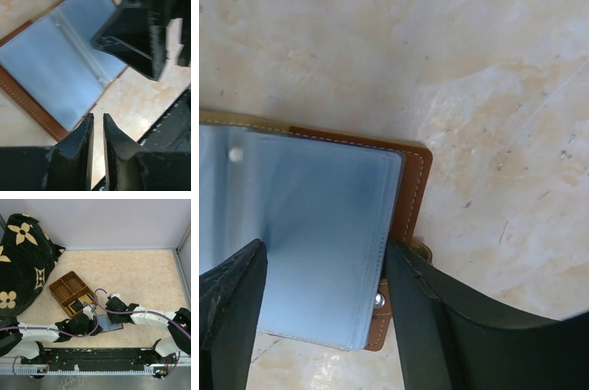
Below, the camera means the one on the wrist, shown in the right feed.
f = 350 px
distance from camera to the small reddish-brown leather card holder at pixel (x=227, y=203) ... 14.1 cm
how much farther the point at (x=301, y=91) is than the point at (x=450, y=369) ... 6.3 cm
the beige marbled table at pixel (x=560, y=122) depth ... 15.1 cm
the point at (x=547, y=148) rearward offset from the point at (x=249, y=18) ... 3.3 cm
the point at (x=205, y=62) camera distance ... 12.4 cm
